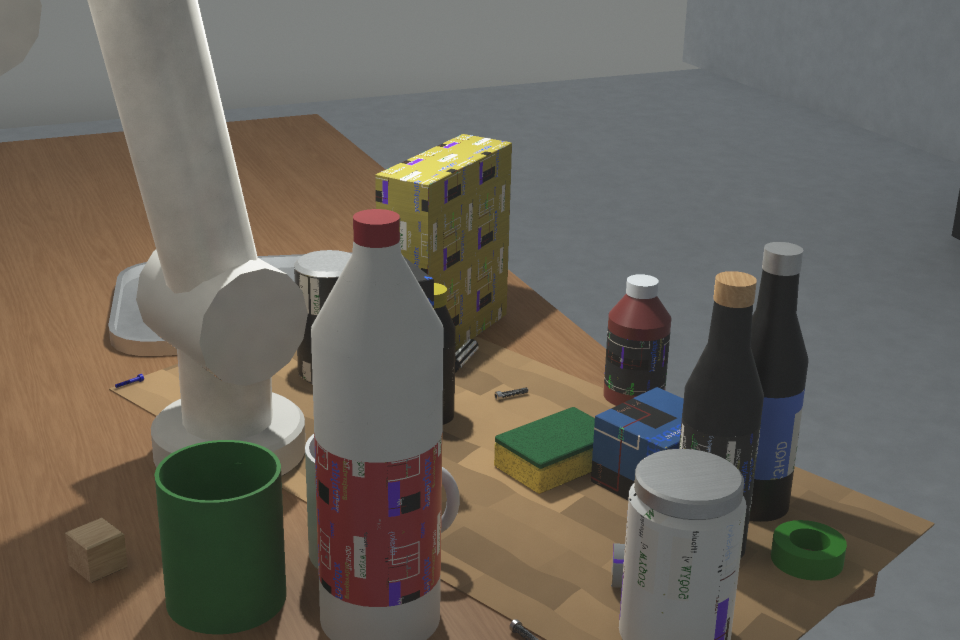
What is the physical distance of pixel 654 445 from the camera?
3.609ft

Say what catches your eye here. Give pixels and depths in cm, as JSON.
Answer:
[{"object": "bottle", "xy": [378, 443], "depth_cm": 88.0}, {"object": "bolt", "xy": [521, 630], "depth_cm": 96.6}]

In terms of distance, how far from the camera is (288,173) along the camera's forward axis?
1962 millimetres

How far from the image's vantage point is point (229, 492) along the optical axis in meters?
1.016

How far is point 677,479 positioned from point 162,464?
1.203 feet

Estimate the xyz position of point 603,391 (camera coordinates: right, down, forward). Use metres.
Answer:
(0.122, 0.071, 1.330)

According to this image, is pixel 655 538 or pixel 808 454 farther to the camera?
pixel 808 454

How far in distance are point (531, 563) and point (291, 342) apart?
0.275 meters

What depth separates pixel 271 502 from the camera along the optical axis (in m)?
0.950

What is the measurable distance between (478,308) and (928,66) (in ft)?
14.128

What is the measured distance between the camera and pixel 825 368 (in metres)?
3.471

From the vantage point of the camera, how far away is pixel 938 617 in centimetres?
249.6

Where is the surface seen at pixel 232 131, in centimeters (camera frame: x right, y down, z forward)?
(-39.8, -30.3, 215.8)

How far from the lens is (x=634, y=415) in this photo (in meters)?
1.143

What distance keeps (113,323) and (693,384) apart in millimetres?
678

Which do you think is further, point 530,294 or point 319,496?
point 530,294

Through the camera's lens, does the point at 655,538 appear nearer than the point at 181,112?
Yes

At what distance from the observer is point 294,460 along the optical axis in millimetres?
1171
